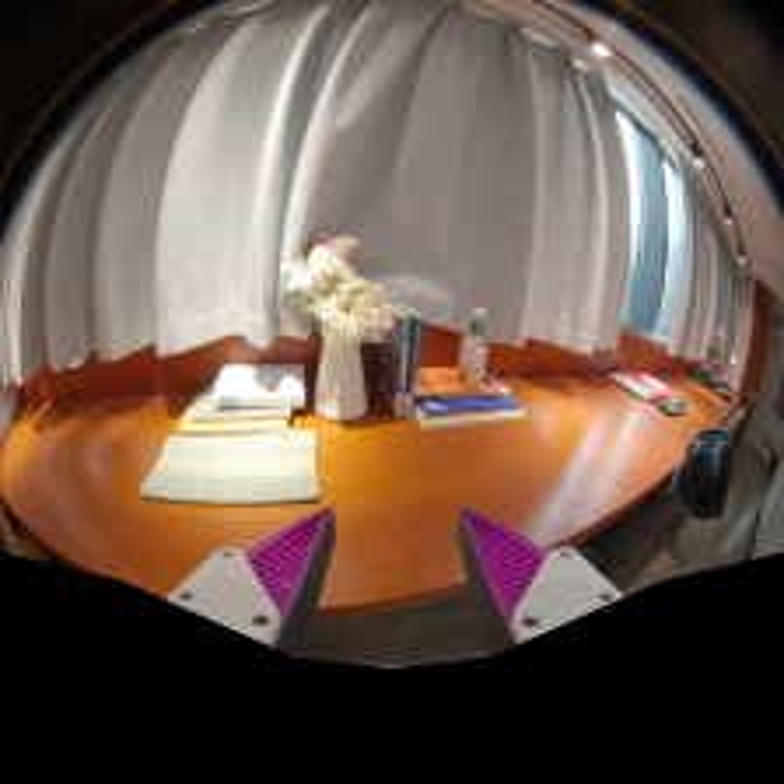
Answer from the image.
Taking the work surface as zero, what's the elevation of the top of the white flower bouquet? 38.3 centimeters
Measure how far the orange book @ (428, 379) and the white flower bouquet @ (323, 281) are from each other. 39.0 centimeters
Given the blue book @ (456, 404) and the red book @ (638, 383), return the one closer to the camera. the blue book
